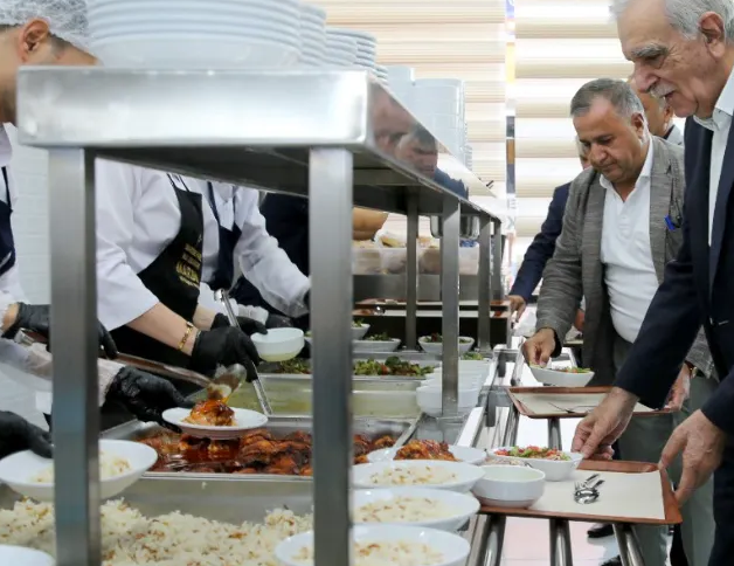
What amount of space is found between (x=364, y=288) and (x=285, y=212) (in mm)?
538

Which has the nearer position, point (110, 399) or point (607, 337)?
point (110, 399)

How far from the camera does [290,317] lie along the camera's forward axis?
13.4 feet

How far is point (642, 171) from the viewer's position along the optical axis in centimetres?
349

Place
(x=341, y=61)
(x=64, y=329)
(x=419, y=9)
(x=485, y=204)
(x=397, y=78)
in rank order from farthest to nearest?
(x=419, y=9) > (x=485, y=204) > (x=397, y=78) > (x=341, y=61) > (x=64, y=329)

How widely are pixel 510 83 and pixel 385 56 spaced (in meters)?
0.75

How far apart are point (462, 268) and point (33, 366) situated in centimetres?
271

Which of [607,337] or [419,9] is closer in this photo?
[607,337]

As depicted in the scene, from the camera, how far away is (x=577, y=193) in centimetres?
368

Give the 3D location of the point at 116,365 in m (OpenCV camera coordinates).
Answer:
(-0.47, 0.15, 2.03)

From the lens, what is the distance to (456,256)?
100 inches

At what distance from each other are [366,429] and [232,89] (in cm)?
144

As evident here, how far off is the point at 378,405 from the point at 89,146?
5.91ft

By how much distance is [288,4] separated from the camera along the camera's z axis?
1.03 meters

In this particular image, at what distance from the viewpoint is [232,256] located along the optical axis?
373 cm

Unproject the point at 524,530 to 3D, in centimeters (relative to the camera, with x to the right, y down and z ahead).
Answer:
(65, 102, 447)

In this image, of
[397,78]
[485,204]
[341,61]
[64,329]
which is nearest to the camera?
[64,329]

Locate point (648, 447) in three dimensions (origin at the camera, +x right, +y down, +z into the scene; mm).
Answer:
(909, 532, 3535)

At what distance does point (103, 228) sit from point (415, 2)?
13.7 ft

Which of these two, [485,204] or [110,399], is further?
[485,204]

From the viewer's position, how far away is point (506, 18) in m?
6.49

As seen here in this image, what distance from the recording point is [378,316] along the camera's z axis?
4384 mm

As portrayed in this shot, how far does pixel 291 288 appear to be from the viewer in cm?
392
